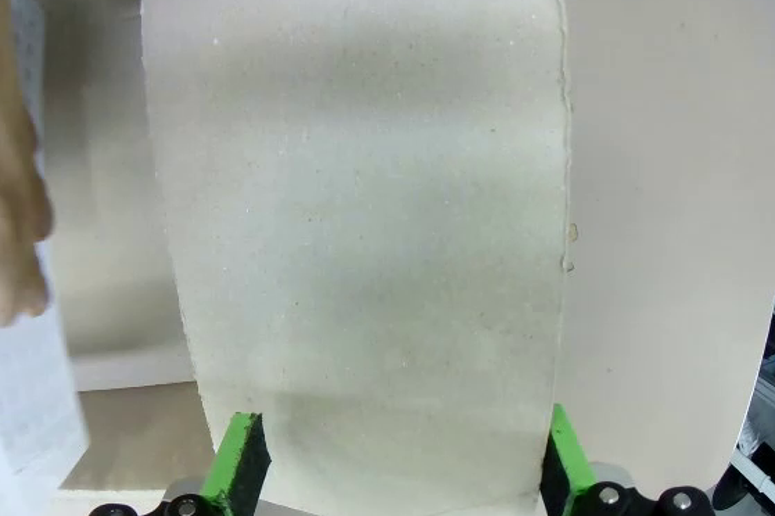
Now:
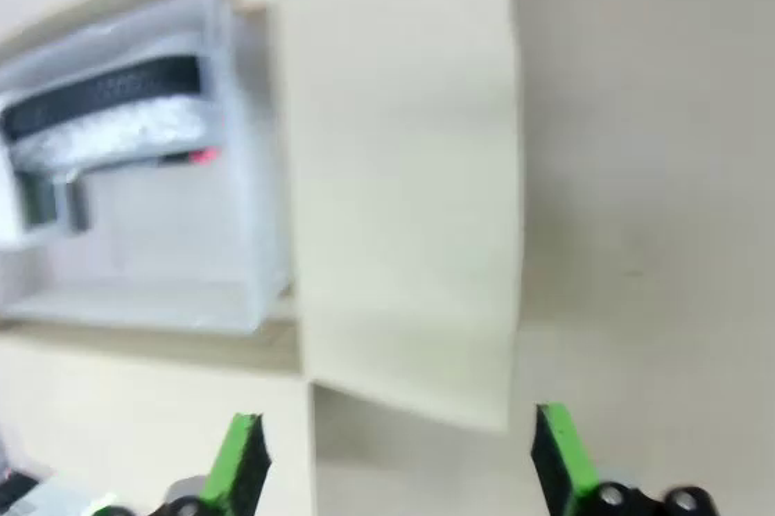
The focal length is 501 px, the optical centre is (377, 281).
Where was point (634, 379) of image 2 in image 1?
[576, 378]
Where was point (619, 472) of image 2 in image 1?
hidden
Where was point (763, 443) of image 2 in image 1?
[703, 407]
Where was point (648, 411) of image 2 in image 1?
[591, 406]
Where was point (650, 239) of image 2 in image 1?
[586, 225]
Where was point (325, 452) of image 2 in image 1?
out of view
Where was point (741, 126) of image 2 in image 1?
[672, 91]
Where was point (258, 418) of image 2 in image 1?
on the gripper
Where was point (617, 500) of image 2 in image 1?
on the gripper
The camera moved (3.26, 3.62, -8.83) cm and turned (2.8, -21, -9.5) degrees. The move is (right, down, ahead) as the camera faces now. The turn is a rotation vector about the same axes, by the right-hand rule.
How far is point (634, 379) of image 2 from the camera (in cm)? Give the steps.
In image 1: (576, 378)
Lens distortion: too large to triangulate
Depth by eye ≈ 33.2 cm
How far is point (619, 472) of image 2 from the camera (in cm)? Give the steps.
In image 1: hidden, so can't triangulate
Depth by eye ≈ 35.3 cm
